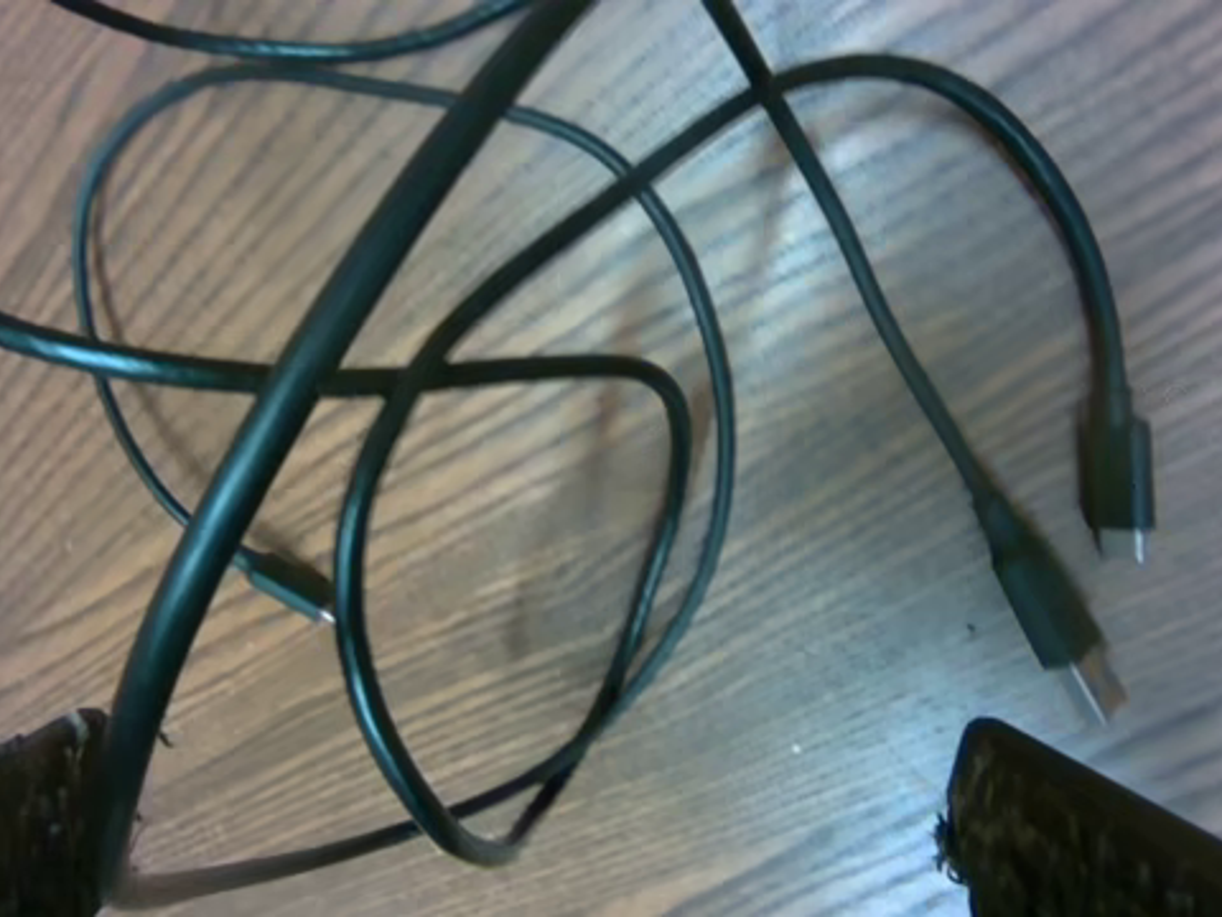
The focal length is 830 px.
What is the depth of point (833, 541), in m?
0.194
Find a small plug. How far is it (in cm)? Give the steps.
Location: (1116, 447)
Opposite edges: (1111, 390), (1121, 556)
Apparent size = √((1121 - 1111)² + (556 - 390)²) = 166 px
Actual size ≈ 3.6 cm
Depth = focal length × actual size / apparent size = 830 × 3.6 / 166 = 18.0 cm
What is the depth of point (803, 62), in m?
0.175
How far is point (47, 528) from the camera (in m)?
0.280
